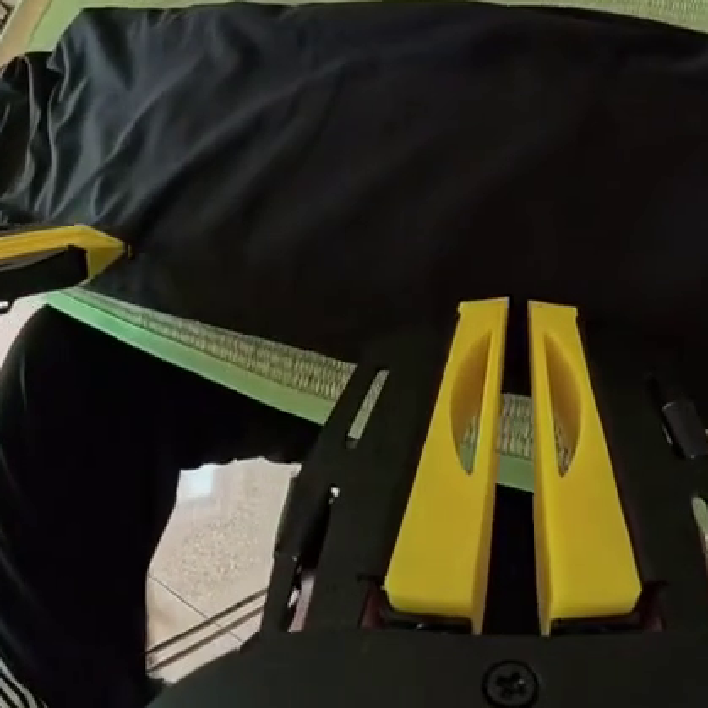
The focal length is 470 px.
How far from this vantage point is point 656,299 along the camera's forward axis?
0.452ft

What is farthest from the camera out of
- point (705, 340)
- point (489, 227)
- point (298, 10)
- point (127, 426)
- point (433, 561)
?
point (127, 426)

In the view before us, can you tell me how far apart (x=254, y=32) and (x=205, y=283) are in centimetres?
14.8

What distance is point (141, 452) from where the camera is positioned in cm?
37.0

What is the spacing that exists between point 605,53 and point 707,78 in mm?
44

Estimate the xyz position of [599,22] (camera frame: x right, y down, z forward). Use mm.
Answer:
(94, -143, 151)

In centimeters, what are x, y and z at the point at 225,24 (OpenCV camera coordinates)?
(-9.6, -20.0, 25.9)

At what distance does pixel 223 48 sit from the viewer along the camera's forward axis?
255 mm

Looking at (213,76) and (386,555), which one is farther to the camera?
(213,76)

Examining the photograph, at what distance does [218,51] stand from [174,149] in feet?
0.215

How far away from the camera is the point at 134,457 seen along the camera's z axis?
1.191ft

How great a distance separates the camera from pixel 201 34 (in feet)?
0.887

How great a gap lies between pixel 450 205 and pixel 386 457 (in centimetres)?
12.8

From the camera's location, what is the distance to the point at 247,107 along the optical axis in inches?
9.41

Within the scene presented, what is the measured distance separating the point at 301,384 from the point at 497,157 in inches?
5.06

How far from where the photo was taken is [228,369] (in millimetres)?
240

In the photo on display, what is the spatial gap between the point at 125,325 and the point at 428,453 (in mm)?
257

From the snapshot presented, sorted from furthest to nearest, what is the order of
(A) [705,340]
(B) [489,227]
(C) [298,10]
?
(C) [298,10]
(B) [489,227]
(A) [705,340]

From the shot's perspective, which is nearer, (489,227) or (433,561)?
(433,561)

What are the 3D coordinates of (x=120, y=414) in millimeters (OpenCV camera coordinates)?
(-182, 47, 354)

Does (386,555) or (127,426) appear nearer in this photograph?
(386,555)

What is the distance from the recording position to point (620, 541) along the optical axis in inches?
2.32

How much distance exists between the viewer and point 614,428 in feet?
0.244
